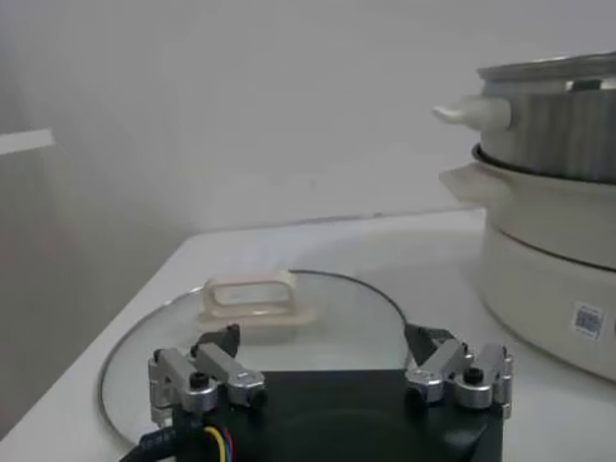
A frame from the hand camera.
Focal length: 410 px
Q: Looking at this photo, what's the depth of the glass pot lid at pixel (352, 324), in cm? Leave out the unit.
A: 40.4
